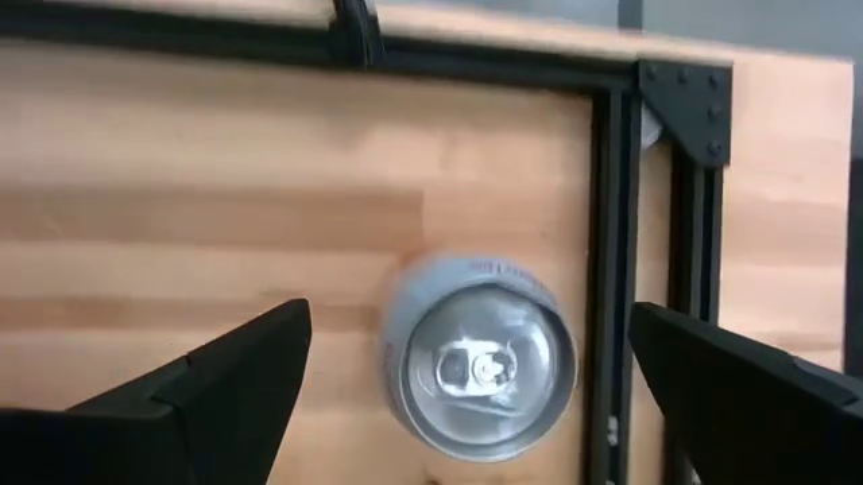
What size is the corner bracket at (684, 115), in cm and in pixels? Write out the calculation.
Real size ≈ 5.0 cm
Edges: (684, 150), (686, 64)
Apparent size = sqrt((686 - 684)^2 + (150 - 64)^2) = 86 px
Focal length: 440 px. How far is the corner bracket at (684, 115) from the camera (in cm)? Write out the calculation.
Distance = focal length * real size / apparent size = 440 * 5.0 / 86 = 25.6 cm
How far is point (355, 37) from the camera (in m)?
0.223
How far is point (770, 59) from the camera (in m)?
0.279
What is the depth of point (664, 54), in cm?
27.2
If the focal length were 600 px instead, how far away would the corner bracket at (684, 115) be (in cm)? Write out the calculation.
Distance = focal length * real size / apparent size = 600 * 5.0 / 86 = 34.9 cm
